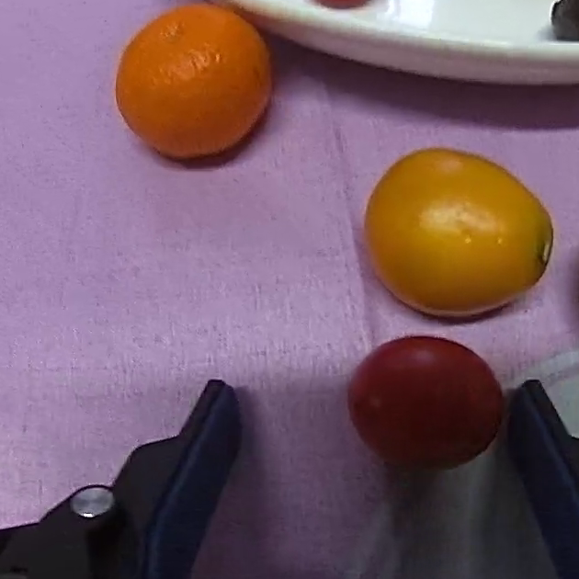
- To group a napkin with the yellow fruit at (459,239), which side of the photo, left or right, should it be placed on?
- right
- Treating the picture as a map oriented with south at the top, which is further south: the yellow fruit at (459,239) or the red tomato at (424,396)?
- the yellow fruit
